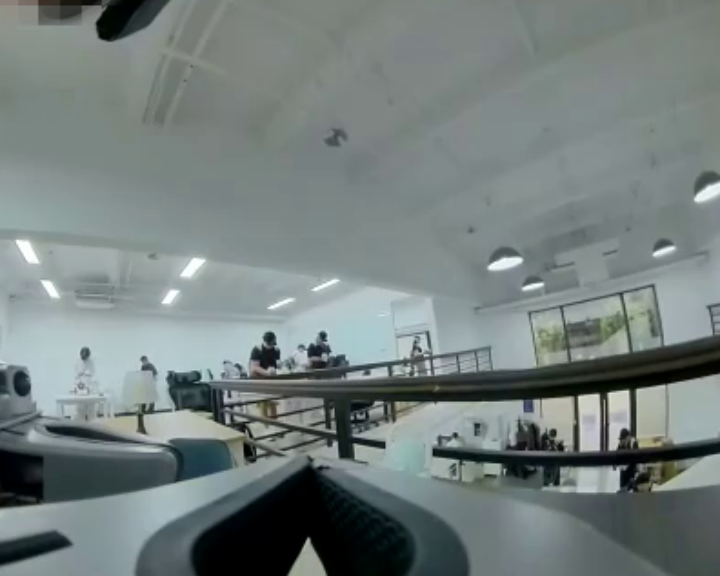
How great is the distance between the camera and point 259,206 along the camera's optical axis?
2.622 meters

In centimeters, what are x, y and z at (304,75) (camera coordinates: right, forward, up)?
(-40.9, 206.3, 185.6)

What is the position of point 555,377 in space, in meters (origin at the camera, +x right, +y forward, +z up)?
(0.467, 0.576, -0.196)

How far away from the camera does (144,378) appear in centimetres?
103.1

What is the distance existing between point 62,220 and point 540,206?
5967 millimetres

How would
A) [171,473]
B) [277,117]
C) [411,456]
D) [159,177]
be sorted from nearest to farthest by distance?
[171,473], [411,456], [159,177], [277,117]

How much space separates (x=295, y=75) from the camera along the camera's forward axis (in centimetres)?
203.6

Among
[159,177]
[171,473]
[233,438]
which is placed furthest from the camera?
[159,177]

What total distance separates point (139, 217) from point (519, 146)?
416.8 centimetres

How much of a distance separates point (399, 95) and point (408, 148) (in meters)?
0.730

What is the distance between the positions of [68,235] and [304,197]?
233.0 cm

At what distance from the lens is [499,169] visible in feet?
11.567

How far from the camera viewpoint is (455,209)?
4.261m

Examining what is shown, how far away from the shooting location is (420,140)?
3.031 m

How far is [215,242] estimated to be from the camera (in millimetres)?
2292

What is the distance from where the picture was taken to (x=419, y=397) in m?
0.811

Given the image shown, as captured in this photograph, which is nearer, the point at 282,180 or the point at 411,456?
the point at 411,456

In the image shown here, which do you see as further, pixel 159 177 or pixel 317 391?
pixel 159 177

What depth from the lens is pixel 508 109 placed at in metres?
2.659

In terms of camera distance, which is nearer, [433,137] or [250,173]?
[250,173]

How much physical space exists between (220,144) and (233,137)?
171 millimetres

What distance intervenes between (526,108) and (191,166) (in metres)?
3.482

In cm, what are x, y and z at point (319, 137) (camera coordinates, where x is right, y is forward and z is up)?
(-39.7, 279.2, 163.9)
